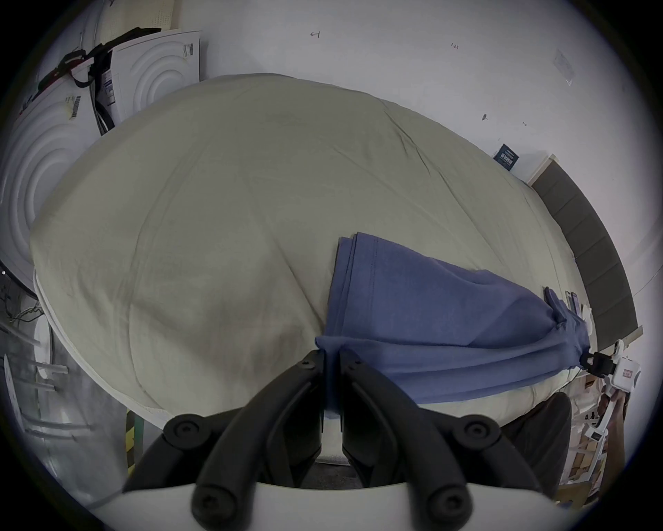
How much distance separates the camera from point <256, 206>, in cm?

18.5 cm

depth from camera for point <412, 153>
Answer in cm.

34.0 cm

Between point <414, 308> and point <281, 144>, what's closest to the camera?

Point <414, 308>

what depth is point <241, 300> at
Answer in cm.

13.8 cm

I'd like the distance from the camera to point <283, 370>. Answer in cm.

12.0 cm

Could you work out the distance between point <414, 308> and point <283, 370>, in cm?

11.3 cm

